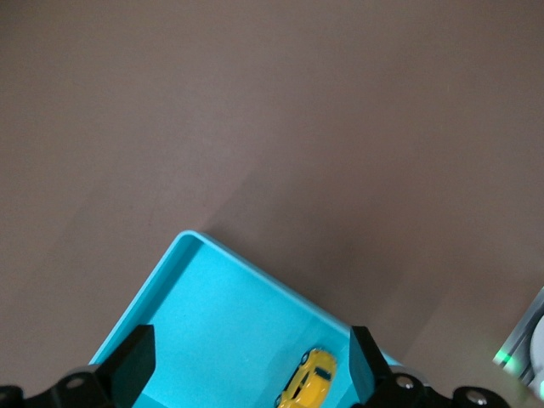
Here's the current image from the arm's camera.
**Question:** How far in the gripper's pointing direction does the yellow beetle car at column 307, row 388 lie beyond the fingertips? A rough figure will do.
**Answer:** 230 millimetres

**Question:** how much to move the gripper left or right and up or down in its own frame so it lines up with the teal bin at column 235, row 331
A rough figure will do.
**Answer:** left: 43 millimetres, down: 126 millimetres

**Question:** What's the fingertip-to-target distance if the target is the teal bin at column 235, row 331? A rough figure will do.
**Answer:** 297 millimetres

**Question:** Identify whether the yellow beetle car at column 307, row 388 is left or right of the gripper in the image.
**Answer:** right

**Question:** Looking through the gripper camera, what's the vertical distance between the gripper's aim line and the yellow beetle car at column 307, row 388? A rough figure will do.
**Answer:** down: 185 millimetres

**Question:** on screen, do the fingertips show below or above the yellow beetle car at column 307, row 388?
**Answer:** above

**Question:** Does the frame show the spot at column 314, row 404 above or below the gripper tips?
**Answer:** below

